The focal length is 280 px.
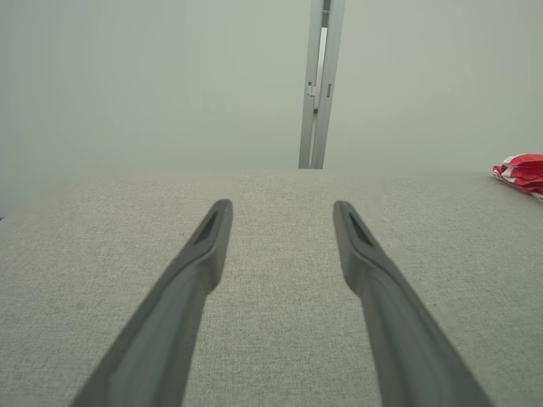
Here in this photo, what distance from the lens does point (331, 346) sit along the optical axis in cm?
22.3

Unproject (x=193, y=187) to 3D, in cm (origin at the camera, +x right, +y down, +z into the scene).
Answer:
(-12.5, -2.6, 44.0)

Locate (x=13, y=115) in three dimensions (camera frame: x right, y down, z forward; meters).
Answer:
(-0.722, -0.246, 0.739)

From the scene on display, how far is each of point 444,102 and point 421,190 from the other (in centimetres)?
50.5

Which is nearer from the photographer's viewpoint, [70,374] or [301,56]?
[70,374]

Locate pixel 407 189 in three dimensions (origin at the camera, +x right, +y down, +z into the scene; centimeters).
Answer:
(22.9, -2.5, 45.7)

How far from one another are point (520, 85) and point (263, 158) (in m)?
0.801

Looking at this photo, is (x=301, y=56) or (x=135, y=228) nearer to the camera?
(x=135, y=228)

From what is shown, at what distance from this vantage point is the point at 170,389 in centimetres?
6.0

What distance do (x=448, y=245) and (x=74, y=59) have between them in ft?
2.985

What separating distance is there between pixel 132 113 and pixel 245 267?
67.6cm

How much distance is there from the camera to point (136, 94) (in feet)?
2.412

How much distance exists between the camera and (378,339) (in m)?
0.070

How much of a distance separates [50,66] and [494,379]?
1018 mm

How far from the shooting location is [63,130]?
77.1 centimetres

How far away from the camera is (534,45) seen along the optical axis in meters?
0.719

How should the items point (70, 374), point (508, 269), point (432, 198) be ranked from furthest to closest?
point (432, 198) > point (508, 269) > point (70, 374)

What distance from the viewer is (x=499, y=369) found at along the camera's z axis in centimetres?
21.3

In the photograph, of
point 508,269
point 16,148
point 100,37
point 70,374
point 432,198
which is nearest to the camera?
point 70,374

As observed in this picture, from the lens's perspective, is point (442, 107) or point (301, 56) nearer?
point (301, 56)

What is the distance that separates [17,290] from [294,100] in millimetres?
708

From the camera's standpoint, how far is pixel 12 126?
75.4 cm

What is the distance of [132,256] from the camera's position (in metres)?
0.298
